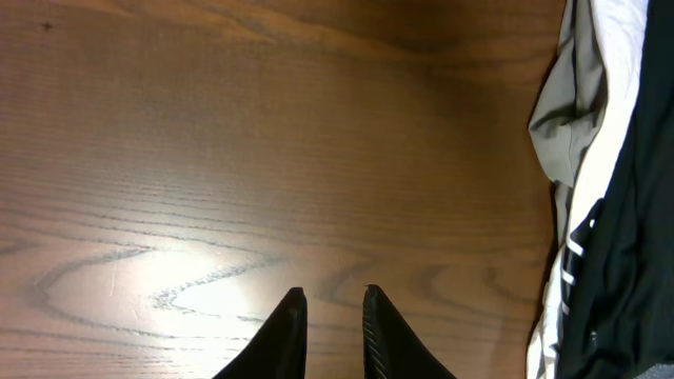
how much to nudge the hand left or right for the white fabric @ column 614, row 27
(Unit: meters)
right by 0.239
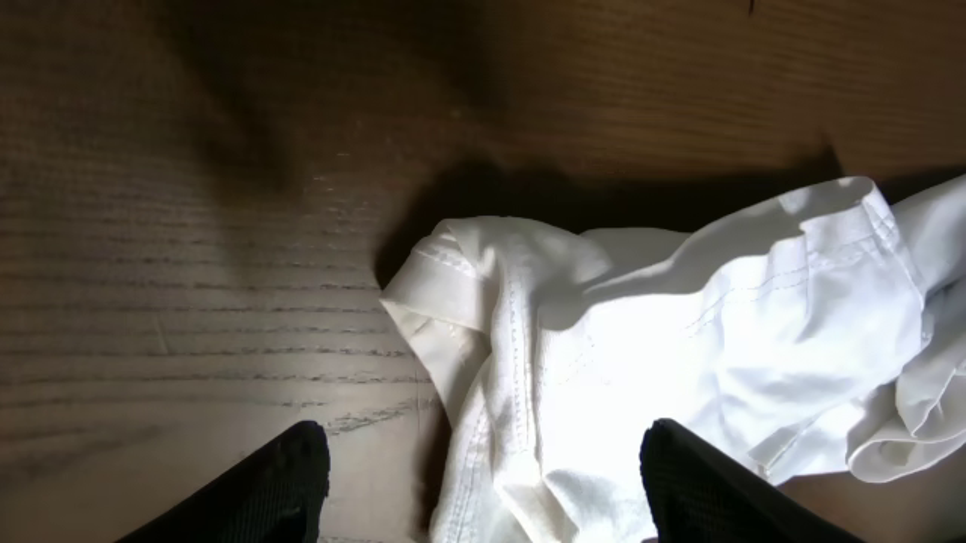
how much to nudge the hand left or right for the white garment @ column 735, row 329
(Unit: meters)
right by 0.093
